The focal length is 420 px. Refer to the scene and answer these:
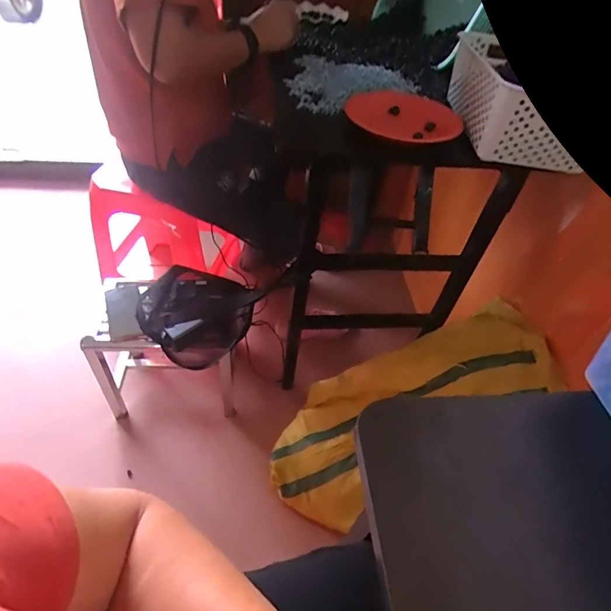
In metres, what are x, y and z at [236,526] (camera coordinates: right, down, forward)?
(-0.171, 0.546, 1.030)

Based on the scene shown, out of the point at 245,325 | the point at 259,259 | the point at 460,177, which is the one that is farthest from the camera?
the point at 259,259

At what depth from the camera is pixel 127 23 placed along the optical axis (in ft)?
2.74

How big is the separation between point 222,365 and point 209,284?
0.973 feet

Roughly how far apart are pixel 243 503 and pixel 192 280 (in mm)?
580

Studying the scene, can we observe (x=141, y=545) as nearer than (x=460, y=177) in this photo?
Yes

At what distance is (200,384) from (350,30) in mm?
1051

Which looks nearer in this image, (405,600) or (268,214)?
(405,600)

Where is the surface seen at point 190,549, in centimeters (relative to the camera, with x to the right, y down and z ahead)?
(-7.7, 16.3, 27.9)

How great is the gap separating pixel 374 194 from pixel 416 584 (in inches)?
27.01

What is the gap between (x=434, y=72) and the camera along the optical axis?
96.2 cm

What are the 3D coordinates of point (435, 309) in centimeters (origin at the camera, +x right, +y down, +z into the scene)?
(32.2, 0.9, 103.2)

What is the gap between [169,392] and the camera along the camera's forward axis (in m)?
1.18

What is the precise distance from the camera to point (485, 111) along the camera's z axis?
64.6 cm

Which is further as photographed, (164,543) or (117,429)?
(117,429)

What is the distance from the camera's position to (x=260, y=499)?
106.2cm

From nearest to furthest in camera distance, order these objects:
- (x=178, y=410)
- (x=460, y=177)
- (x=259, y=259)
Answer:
(x=460, y=177), (x=178, y=410), (x=259, y=259)

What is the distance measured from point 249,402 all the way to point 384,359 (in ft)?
1.36

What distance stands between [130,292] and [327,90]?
638 mm

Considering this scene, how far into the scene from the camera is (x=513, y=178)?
73.2cm

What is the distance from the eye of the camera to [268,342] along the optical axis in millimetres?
1316

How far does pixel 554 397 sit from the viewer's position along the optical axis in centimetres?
37.4

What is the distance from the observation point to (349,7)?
1.27 metres
